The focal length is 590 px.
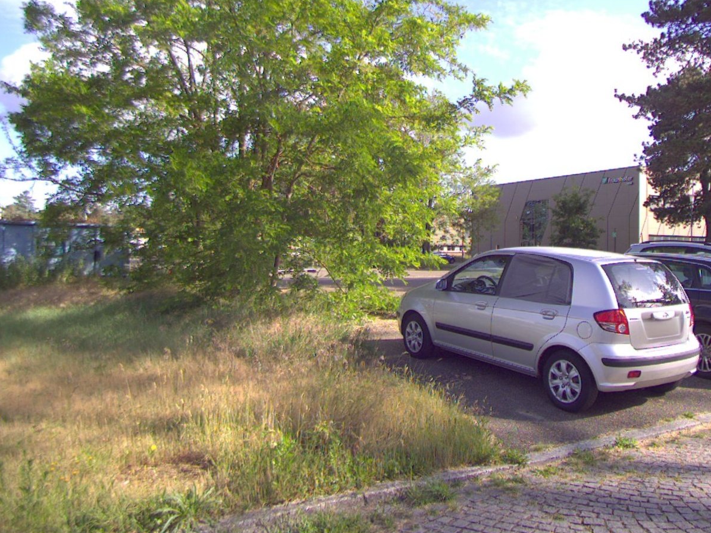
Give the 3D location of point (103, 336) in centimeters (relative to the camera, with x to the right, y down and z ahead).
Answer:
(-323, 87, 781)

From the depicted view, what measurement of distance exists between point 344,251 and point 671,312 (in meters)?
4.27

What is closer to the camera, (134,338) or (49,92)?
(134,338)

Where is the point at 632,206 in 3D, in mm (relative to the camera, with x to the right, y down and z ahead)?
(29094, -6066, 59533)

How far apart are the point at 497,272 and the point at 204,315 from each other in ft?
14.8

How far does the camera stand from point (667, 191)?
47049 mm

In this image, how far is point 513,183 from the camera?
246ft

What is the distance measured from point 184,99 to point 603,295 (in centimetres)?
750

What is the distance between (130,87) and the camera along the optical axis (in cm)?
939

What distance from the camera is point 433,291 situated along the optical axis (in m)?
7.27

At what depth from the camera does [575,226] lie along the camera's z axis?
166ft

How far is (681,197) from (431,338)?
1800 inches

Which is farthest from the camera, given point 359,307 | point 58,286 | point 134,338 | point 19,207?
point 19,207

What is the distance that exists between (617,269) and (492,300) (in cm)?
159

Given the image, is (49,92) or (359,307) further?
(359,307)

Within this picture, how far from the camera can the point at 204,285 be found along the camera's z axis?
9.43m

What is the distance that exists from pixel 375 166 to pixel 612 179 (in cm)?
5949

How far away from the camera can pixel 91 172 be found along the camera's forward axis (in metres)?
12.8

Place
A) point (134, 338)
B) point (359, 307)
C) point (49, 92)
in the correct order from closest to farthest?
point (134, 338) → point (49, 92) → point (359, 307)

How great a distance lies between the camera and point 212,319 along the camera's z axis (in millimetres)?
8762

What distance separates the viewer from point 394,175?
6.87 metres

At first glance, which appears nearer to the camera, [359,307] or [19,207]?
[359,307]

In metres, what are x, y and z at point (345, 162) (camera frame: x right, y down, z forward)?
(-0.12, -1.32, 7.72)
